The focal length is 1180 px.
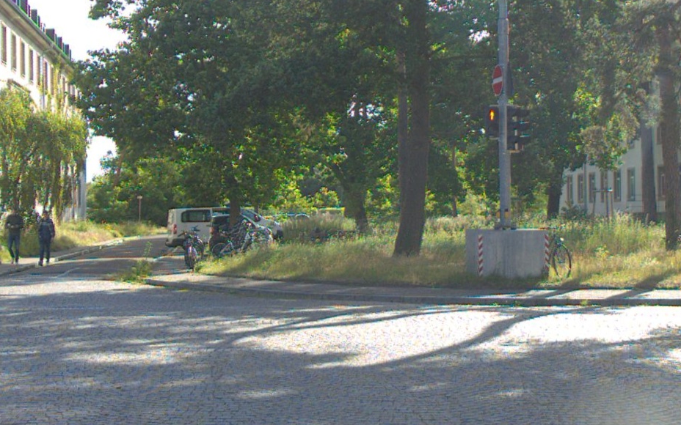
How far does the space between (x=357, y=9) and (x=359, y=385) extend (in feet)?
55.6

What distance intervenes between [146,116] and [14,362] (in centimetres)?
3113

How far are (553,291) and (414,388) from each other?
12.3m

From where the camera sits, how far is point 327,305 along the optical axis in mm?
19632

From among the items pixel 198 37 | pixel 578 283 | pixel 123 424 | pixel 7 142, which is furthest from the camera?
pixel 7 142

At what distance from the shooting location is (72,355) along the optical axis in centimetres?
1303

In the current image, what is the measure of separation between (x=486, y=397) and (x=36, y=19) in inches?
2857

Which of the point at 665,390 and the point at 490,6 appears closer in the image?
the point at 665,390

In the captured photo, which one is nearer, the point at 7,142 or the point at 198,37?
the point at 198,37

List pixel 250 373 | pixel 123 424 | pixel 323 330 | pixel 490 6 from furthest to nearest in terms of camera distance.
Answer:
pixel 490 6 → pixel 323 330 → pixel 250 373 → pixel 123 424

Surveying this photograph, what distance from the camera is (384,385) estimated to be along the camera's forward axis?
34.9 feet

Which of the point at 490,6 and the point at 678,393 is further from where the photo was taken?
the point at 490,6

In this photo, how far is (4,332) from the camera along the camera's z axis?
1548cm

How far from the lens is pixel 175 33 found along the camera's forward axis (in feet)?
135

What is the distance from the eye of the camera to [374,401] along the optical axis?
31.8 ft

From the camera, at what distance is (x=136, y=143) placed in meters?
41.7

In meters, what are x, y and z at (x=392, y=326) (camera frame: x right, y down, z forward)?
(0.69, 1.44, 15.78)

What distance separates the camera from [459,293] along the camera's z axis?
22.3m

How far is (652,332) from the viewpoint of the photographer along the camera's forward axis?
15.0 m

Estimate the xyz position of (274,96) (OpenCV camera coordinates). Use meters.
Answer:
(-1.49, -2.50, 26.67)

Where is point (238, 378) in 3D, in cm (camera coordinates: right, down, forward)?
(-96, 149, 1116)

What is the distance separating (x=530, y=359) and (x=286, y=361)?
2.53 metres

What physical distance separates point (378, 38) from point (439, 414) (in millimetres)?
21265
